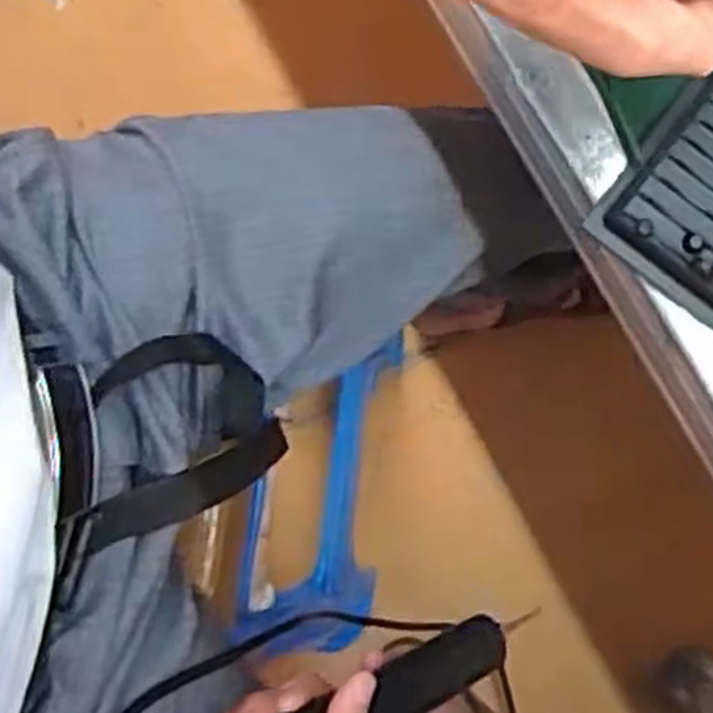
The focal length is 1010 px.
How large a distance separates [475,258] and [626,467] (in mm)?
512

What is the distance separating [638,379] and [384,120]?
0.54 meters

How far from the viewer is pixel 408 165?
0.60 meters

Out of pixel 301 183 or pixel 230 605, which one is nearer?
pixel 301 183

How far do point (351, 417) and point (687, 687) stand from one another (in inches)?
18.04

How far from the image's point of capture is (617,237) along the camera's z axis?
0.38 meters

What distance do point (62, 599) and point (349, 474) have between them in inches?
20.66

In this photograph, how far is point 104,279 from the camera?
563 mm

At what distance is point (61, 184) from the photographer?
0.56m

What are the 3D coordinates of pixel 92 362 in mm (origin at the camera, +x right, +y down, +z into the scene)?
(-135, 0, 553)

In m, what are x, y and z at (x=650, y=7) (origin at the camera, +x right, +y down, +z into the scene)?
(0.093, -0.110, 0.300)

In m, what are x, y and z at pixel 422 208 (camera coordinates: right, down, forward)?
(0.041, -0.090, 0.606)

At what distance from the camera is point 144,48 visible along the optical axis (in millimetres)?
1240

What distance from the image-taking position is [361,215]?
60.2 cm

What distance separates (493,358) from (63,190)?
63.8 centimetres

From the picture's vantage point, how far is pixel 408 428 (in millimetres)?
1142

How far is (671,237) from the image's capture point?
36.8 cm

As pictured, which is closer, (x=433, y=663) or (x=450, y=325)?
(x=433, y=663)

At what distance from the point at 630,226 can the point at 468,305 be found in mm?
618

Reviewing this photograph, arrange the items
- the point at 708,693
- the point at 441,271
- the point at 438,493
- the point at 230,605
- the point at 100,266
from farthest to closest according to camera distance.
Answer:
the point at 438,493
the point at 708,693
the point at 230,605
the point at 441,271
the point at 100,266

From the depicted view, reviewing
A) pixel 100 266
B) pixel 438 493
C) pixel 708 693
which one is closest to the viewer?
pixel 100 266

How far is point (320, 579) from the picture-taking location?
3.211 feet

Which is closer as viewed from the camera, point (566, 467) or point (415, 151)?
point (415, 151)
